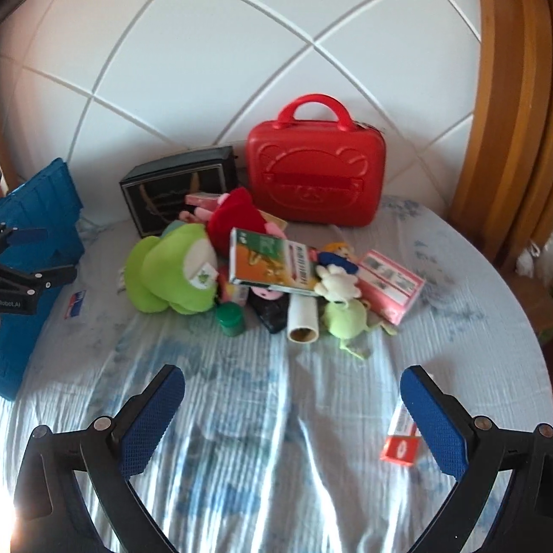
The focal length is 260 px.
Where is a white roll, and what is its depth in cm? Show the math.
Pixel: (303, 323)
Edges: (287, 318), (318, 318)
Span in the image = 318 − 287 = 31 px
Real span ≈ 4.6 cm
Distance = focal length × real span ÷ span in the image = 260 × 4.6 ÷ 31 = 38.6 cm
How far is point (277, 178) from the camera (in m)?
0.517
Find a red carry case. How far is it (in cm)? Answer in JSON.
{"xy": [315, 169], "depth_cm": 48.8}
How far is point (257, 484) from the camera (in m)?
0.258
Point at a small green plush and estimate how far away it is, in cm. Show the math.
Pixel: (345, 319)
Edges: (340, 342), (367, 312)
Span in the image = √((367 − 340)² + (342 − 312)²) = 40 px
Real span ≈ 6.0 cm
Distance = focal length × real span ÷ span in the image = 260 × 6.0 ÷ 40 = 39.0 cm
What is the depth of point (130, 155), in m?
0.562
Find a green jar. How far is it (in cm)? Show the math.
Pixel: (230, 320)
Edges: (227, 302), (232, 336)
Span in the image = √((232 − 227)² + (336 − 302)²) = 34 px
Real span ≈ 5.5 cm
Distance = focal length × real span ÷ span in the image = 260 × 5.5 ÷ 34 = 42.1 cm
